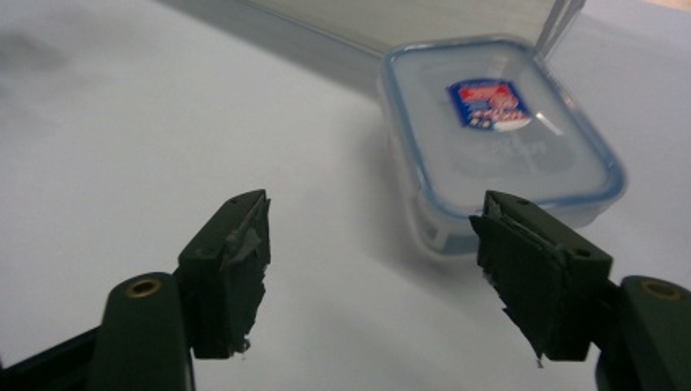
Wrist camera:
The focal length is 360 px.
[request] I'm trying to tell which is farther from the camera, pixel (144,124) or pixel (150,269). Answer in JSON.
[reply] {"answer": "pixel (144,124)"}
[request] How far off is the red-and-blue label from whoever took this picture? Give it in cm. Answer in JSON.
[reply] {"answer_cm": 17.9}
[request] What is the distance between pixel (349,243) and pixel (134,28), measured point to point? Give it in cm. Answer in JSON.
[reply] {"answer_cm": 30.0}
